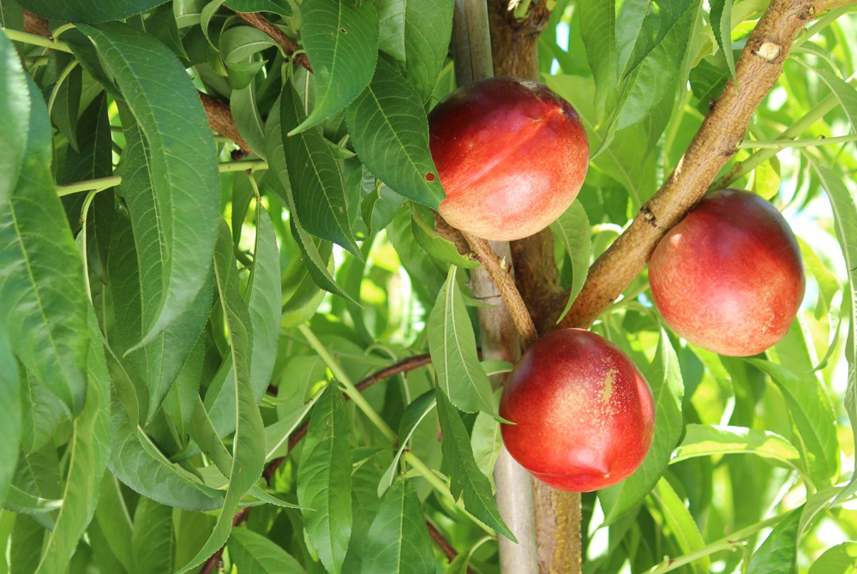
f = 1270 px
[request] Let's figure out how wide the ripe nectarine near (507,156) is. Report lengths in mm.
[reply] Around 65 mm, I'd say.
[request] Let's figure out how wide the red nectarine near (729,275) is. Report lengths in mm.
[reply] Around 67 mm, I'd say.
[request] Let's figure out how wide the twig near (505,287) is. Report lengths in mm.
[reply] Around 7 mm, I'd say.
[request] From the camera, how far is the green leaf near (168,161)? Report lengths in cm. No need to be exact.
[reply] Roughly 41 cm from the viewpoint.
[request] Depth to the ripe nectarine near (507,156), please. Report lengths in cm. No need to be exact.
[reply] Somewhere near 50 cm.
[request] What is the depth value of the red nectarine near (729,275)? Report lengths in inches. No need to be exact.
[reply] 21 in.
